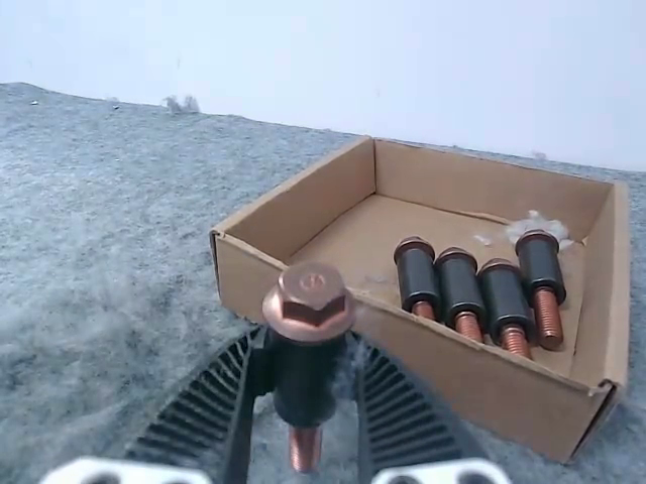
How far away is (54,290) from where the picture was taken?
22.4 centimetres

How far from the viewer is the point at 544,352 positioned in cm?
19.6

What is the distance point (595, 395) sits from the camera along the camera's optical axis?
132mm

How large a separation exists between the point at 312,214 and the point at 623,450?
18.1 cm

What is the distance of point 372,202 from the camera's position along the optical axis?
0.313 m

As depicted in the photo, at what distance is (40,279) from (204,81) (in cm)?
28.5

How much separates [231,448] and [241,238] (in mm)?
132

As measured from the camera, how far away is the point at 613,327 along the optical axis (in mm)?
155

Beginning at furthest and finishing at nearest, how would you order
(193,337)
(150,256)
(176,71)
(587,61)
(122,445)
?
(176,71)
(587,61)
(150,256)
(193,337)
(122,445)

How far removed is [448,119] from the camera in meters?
0.379

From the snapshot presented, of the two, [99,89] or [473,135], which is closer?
[473,135]

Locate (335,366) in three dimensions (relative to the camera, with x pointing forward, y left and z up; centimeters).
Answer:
(11.0, -0.1, -3.0)

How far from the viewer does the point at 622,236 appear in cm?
20.7

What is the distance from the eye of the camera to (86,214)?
290 mm

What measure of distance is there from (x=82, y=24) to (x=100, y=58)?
1.42 inches

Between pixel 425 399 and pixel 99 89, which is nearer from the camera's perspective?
pixel 425 399

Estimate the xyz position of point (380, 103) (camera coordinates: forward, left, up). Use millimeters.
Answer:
(394, -41, 121)

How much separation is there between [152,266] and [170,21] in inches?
11.84

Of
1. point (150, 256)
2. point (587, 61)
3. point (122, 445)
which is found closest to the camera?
point (122, 445)

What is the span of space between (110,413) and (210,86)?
1.187ft

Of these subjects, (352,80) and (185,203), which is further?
(352,80)

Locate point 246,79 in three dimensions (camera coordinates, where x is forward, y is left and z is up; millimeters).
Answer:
(433, 82, 155)

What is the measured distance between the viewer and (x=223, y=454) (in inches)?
3.20
